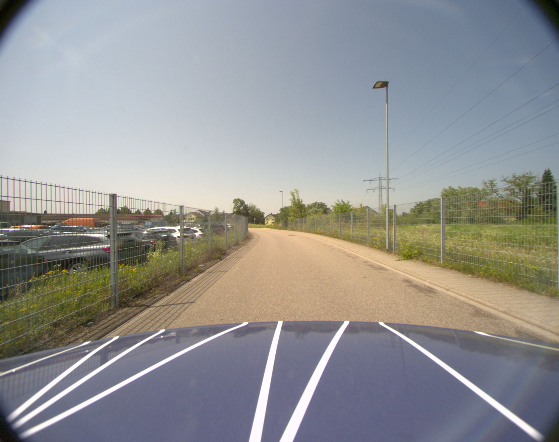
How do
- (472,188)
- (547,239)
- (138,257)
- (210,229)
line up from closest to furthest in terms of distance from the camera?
1. (138,257)
2. (210,229)
3. (547,239)
4. (472,188)

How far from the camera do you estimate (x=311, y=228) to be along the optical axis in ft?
83.0

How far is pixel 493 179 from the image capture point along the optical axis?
192 ft

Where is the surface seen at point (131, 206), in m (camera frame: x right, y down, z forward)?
(-3.06, -0.34, 4.01)

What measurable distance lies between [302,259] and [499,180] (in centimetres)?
8234

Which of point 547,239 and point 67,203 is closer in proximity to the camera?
point 67,203

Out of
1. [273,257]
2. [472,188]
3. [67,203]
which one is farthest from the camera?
[472,188]

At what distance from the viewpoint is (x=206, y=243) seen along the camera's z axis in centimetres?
873

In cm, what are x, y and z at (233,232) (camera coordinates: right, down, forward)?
(-307, 63, 1284)

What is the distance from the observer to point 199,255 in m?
7.71

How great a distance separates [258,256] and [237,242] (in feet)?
15.2

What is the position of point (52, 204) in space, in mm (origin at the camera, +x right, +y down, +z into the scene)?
(-3023, -254, 2596)

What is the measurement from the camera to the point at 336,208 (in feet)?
99.9

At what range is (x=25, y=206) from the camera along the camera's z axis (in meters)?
2.35

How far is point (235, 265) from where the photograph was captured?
776cm

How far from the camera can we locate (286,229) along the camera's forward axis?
1479 inches

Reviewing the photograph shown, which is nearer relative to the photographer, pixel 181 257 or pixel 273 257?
pixel 181 257

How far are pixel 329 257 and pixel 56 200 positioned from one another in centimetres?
824

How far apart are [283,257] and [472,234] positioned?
15608mm

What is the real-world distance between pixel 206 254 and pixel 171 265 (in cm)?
245

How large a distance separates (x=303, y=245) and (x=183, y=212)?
868 cm

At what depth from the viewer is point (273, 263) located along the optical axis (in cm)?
786

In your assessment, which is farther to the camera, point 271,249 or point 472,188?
point 472,188
